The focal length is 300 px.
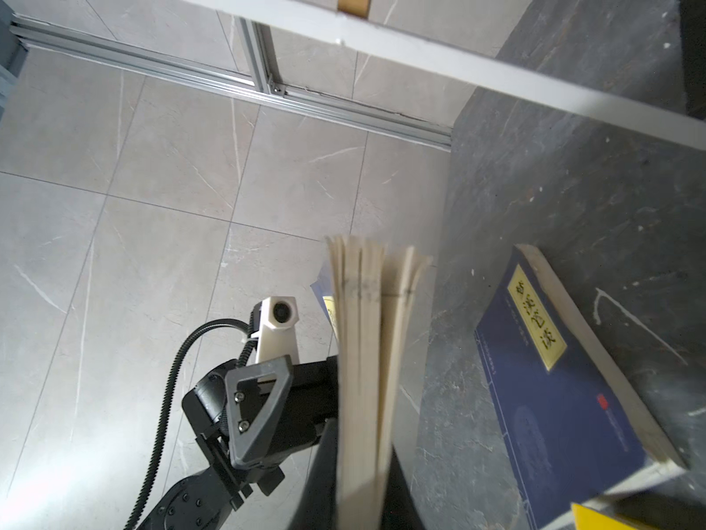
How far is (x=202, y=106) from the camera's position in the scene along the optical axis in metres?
0.67

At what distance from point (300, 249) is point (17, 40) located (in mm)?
733

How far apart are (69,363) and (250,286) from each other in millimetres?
343

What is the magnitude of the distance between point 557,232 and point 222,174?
62.3cm

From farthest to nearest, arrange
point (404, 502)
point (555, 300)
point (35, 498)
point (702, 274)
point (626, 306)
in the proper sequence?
1. point (35, 498)
2. point (555, 300)
3. point (626, 306)
4. point (702, 274)
5. point (404, 502)

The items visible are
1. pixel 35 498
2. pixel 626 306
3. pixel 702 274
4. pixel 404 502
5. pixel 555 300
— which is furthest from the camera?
pixel 35 498

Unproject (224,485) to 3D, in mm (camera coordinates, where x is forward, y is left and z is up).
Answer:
(289, 124, -200)

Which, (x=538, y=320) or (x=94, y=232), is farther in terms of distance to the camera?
(x=94, y=232)

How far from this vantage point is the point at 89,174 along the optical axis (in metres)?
0.62

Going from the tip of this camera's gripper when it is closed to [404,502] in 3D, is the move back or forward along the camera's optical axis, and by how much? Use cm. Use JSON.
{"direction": "back", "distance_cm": 3.3}

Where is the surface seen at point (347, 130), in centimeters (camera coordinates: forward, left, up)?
(69.2, 1.3, 29.2)

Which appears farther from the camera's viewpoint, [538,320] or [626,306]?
[538,320]

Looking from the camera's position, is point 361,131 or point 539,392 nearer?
point 539,392

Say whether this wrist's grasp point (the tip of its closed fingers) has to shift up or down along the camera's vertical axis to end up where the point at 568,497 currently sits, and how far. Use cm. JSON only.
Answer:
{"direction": "down", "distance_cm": 9.4}

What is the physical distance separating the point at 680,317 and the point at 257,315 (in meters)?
0.33

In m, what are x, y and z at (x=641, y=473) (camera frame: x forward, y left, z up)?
(0.150, -0.149, -0.100)

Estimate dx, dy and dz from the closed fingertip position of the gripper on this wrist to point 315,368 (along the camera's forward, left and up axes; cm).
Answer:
(20.1, 3.8, -4.5)

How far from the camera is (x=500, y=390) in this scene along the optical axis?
0.29 meters

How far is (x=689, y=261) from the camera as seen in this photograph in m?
0.16

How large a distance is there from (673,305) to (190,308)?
2.170 feet

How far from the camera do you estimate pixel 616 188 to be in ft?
0.70

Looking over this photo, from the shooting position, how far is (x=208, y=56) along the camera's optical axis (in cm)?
62.7

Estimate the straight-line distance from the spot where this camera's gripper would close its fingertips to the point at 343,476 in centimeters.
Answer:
2.9

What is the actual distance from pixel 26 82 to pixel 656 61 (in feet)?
3.39

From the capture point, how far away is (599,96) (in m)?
0.12

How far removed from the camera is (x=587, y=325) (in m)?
0.21

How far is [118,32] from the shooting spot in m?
0.61
